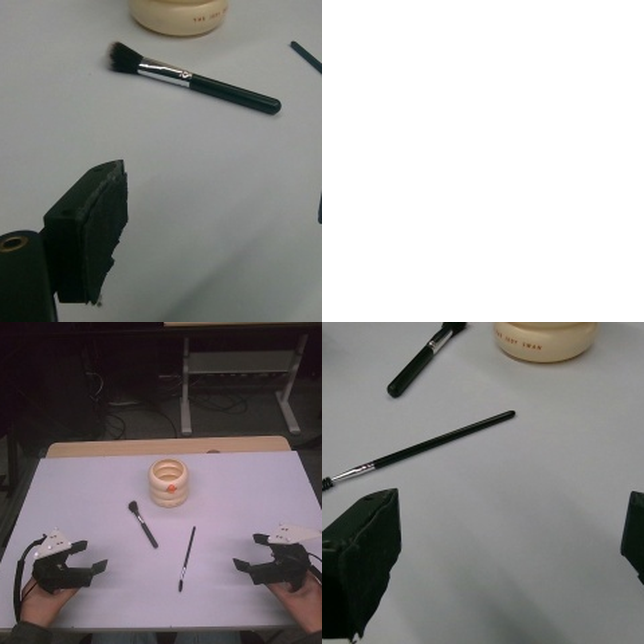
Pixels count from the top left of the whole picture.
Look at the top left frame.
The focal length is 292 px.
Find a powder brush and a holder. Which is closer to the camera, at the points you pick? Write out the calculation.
Powder brush: at (196, 79), depth ≈ 23.9 cm
Holder: at (179, 15), depth ≈ 26.7 cm
Compare the depths: 23.9 < 26.7
Closer: powder brush
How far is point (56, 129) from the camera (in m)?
0.204
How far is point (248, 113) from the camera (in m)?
0.232
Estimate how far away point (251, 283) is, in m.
0.152
